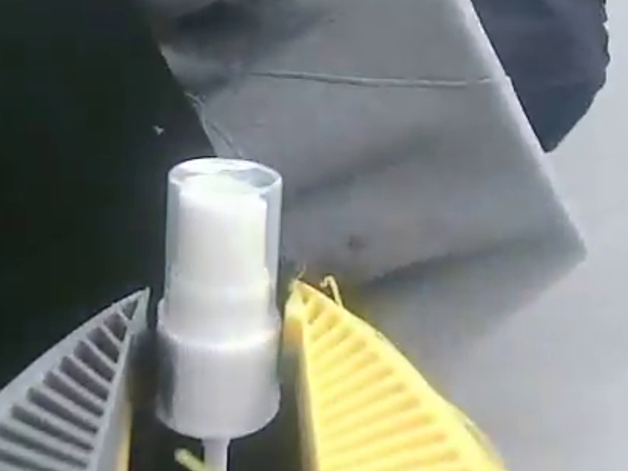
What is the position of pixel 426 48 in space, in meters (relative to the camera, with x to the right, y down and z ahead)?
(0.098, -0.162, 0.612)

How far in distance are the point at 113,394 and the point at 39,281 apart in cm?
24.4

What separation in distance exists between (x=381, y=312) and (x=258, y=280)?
0.62 metres

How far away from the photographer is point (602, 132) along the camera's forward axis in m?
2.01

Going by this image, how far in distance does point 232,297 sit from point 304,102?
54.7cm

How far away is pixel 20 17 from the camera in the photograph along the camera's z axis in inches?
15.06

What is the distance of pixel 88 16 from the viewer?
1.459ft

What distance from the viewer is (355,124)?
644 millimetres

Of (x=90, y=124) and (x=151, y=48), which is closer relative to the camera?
(x=90, y=124)

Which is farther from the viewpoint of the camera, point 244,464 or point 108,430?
point 244,464

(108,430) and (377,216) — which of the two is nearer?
(108,430)

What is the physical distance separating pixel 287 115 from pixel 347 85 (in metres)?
0.06

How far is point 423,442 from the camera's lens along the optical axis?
94 millimetres

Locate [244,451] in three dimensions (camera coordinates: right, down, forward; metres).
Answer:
(-0.041, 0.126, 0.415)

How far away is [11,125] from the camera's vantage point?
13.48 inches

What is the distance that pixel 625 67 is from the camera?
1.97 metres

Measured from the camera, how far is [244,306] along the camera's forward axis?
122 mm

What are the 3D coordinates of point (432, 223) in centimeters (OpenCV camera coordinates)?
(11.3, -1.2, 68.0)

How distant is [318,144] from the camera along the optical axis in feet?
2.15

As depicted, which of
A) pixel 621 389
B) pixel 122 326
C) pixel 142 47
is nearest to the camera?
pixel 122 326

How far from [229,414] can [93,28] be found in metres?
0.38

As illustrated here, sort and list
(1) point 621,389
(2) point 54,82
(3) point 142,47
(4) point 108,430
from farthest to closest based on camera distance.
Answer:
1. (1) point 621,389
2. (3) point 142,47
3. (2) point 54,82
4. (4) point 108,430

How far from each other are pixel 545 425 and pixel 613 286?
1.658 ft
